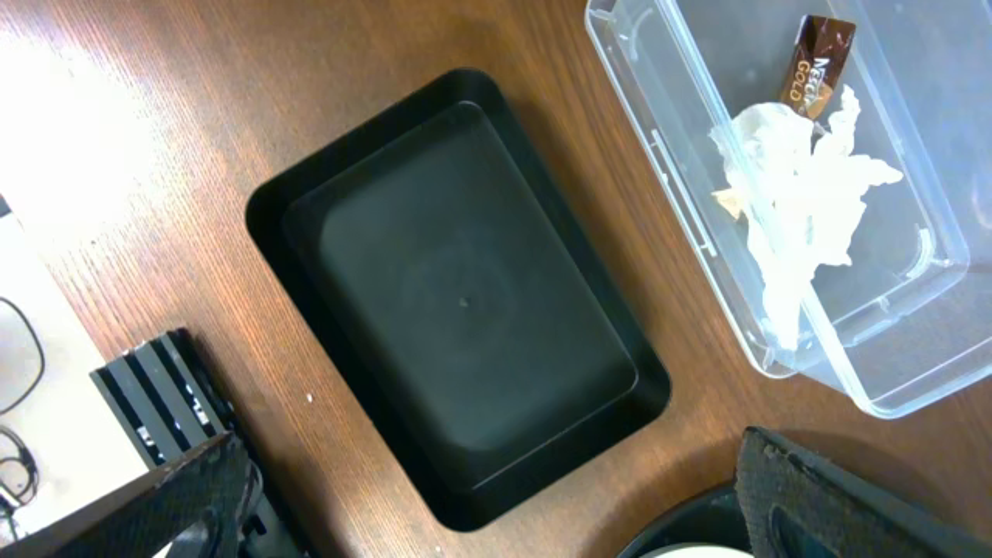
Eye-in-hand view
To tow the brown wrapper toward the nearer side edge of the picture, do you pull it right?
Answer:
yes
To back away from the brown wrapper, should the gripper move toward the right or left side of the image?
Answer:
left
